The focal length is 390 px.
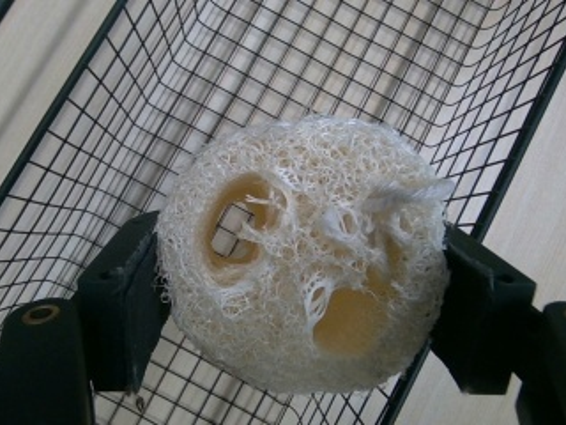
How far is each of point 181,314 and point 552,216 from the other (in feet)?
0.746

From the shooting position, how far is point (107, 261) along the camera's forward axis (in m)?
0.072

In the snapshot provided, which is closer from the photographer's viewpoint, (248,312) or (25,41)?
(248,312)

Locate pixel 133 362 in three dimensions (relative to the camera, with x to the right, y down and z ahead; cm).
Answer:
(-2.8, 2.8, 6.9)

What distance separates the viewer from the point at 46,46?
19.5cm

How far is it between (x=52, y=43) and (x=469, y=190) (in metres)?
0.241

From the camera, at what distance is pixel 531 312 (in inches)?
2.82

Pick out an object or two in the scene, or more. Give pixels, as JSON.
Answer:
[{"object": "wire basket", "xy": [372, 61]}]

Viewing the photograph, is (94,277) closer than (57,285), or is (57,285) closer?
(94,277)

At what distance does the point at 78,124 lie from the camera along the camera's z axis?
0.194 metres

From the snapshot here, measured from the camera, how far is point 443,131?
0.222 m

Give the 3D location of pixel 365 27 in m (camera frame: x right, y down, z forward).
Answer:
(0.046, -0.104, 0.220)

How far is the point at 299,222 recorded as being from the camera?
77mm

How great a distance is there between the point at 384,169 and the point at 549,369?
42mm

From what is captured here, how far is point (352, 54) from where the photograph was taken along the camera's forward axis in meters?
0.218

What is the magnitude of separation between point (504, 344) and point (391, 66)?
18.3 centimetres

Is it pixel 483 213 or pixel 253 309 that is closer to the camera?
pixel 253 309

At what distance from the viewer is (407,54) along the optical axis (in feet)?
0.729
